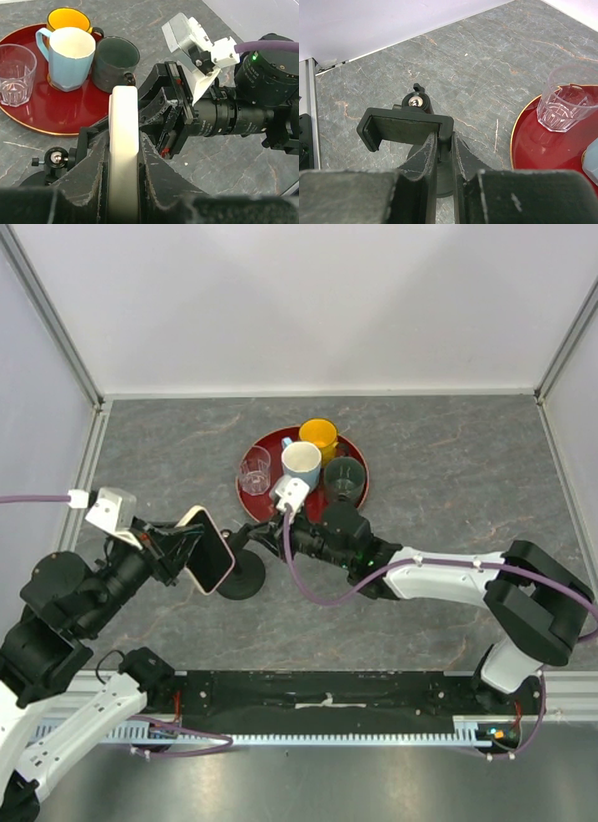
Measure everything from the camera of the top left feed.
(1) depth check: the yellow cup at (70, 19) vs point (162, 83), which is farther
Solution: The yellow cup at (70, 19)
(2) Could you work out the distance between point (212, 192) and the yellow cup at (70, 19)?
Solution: Around 17.9 inches
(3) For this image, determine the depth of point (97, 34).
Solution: Around 24.9 inches
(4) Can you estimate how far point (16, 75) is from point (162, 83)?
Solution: Around 13.9 inches
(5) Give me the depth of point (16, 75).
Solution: Around 20.3 inches
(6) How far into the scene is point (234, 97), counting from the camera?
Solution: Around 12.3 inches
